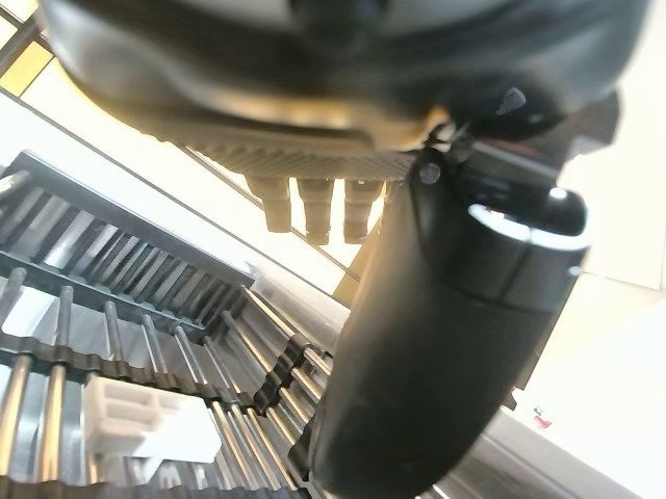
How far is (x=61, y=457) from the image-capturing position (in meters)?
0.12

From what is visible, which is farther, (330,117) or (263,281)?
(263,281)

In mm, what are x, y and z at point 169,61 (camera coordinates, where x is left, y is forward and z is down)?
(26, 46, -29)

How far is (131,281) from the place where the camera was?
273 mm

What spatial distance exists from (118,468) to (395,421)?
13.3 cm

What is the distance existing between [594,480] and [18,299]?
13.05 inches

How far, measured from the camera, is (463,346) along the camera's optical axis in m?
0.05

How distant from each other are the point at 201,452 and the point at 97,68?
0.554 feet

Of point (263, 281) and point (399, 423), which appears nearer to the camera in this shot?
point (399, 423)

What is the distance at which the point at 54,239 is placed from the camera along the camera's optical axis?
0.774 feet

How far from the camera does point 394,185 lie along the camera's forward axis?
0.08 meters

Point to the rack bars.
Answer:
[94,343]

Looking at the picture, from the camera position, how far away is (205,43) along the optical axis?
4.4 cm

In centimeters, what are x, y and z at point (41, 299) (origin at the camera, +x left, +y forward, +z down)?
(21.7, 22.3, 2.5)

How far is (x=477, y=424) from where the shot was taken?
0.210 feet

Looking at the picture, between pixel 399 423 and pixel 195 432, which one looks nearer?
pixel 399 423

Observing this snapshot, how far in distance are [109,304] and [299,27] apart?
28.8cm

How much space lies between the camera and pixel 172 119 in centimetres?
5.7
